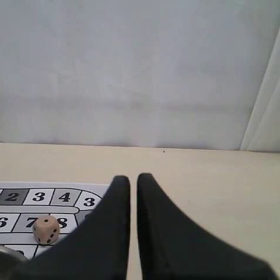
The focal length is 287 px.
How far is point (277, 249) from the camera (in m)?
0.423
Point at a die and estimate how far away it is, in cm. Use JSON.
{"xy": [45, 230], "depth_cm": 39.9}
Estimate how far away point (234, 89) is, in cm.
68.5
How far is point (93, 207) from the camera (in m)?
0.491
